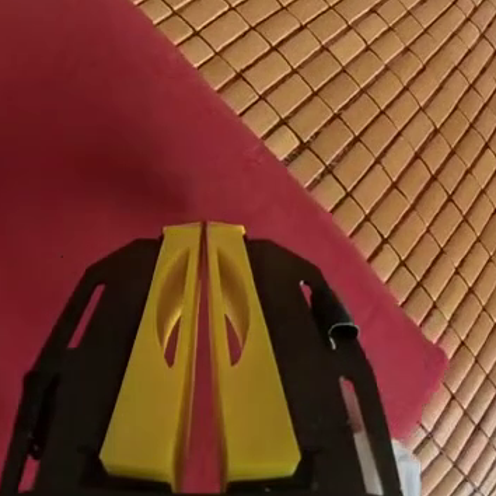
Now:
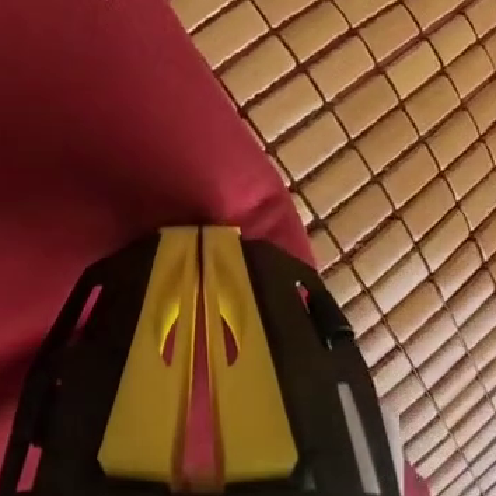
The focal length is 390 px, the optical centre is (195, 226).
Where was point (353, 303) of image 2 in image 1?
[325, 182]
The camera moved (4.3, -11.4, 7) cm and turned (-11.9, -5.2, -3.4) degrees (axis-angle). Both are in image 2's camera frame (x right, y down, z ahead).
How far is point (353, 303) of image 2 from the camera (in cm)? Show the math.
Match in image 1: (325, 182)
Lens distortion: too large to triangulate
Estimated depth ≈ 17.4 cm
